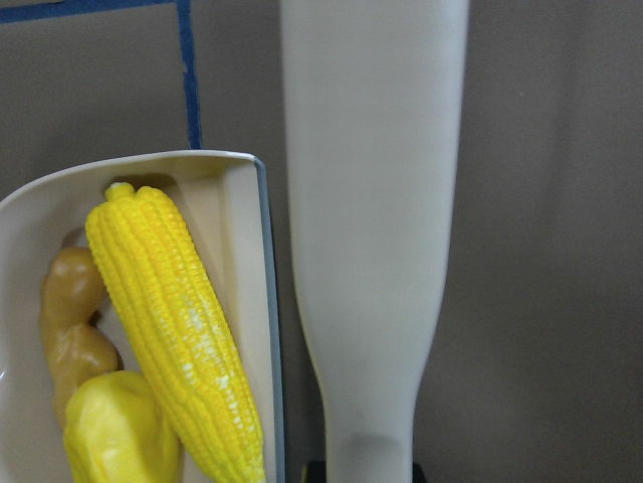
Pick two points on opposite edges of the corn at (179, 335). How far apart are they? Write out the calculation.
True size ≈ 5.1 cm
Edge pixels: (135, 355), (223, 317)
Size in the image = √((223 - 135)² + (355 - 317)²) = 96 px
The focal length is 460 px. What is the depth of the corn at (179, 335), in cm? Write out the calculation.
Depth = focal length × true size / size in the image = 460 × 5.1 / 96 = 24.4 cm
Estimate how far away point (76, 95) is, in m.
0.327
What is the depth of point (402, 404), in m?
0.115
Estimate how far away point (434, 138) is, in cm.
10.1
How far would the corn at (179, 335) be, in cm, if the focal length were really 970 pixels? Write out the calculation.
Depth = focal length × true size / size in the image = 970 × 5.1 / 96 = 51.5 cm
